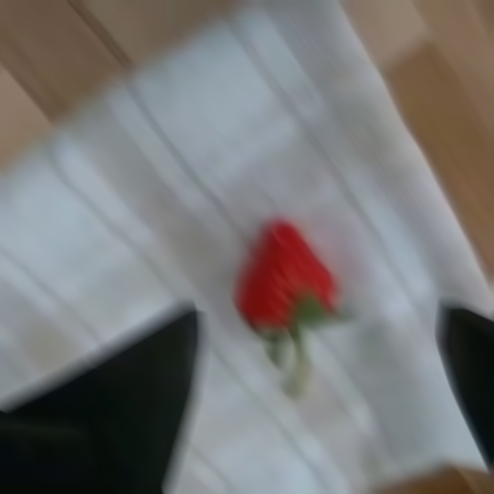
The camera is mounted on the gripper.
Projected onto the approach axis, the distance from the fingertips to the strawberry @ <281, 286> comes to 2.8 centimetres.
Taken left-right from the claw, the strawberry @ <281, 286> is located 1.1 centimetres to the left.
